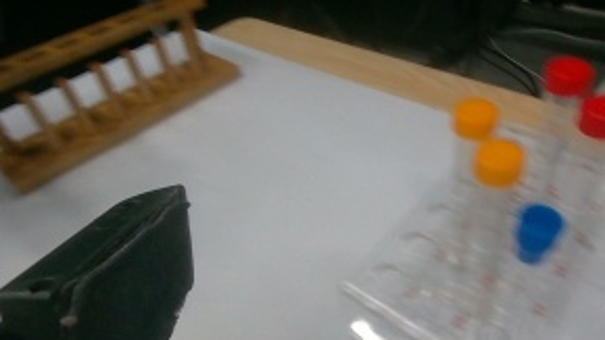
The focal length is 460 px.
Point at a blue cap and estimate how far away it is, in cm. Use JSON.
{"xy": [541, 232], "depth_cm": 16.0}
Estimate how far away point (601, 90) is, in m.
1.488
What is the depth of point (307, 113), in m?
0.442
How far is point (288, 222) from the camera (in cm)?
33.5
